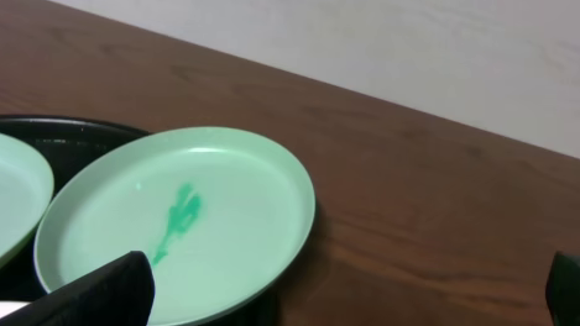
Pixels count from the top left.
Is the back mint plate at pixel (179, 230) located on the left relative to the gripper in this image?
Yes.
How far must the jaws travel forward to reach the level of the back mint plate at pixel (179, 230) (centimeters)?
16.0
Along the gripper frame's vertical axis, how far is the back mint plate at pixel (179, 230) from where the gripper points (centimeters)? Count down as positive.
10.6
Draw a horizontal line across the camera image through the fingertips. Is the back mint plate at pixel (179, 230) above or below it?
Above.
